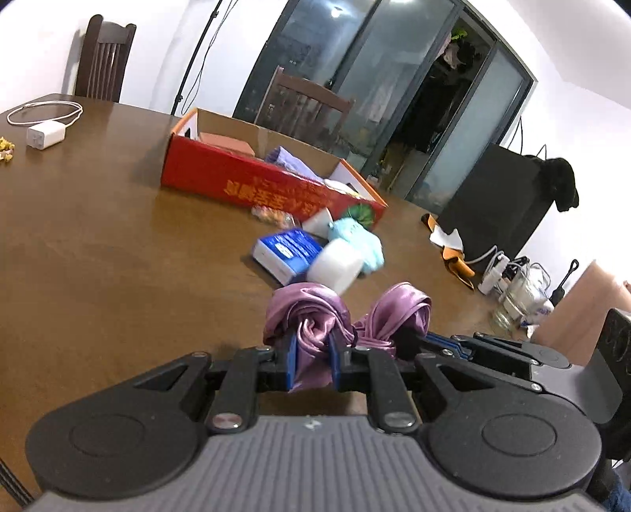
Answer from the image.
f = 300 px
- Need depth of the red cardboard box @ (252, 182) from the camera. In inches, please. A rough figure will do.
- 14 inches from the camera.
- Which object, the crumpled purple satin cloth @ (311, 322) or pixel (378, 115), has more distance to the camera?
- Pixel (378, 115) is farther.
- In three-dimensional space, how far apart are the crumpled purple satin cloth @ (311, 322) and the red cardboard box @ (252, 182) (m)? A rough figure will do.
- That's roughly 0.27 meters.
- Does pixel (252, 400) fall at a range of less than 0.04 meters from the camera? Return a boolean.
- False
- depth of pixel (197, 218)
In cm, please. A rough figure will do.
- Looks like 32 centimeters.
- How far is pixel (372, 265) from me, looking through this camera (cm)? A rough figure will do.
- Pixel (372, 265) sits about 38 centimeters away.
